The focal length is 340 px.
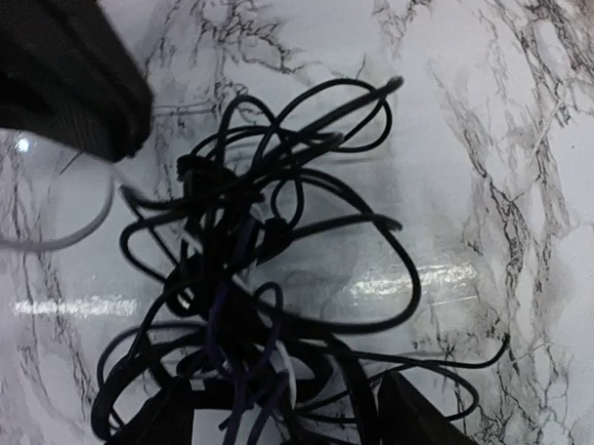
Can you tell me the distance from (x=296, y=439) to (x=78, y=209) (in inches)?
5.40

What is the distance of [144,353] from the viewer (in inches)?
4.70

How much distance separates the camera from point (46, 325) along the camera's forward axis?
0.13 meters

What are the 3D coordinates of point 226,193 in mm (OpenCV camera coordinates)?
(-25, -10, 115)

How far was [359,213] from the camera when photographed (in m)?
0.12

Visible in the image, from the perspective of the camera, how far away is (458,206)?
122 millimetres

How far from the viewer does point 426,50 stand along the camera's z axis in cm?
13.2

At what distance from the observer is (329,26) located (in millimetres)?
137

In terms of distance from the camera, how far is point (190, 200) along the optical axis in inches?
4.63

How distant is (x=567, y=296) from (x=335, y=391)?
0.11 metres

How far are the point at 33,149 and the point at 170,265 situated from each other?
111mm

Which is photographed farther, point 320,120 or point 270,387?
point 320,120

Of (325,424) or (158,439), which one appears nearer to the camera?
(158,439)

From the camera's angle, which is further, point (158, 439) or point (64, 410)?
point (64, 410)

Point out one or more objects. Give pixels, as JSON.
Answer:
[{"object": "cables", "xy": [263, 256]}]

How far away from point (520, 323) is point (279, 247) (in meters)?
0.10

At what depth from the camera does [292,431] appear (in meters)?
0.11

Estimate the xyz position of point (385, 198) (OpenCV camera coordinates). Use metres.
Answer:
(0.033, -0.009, 0.125)
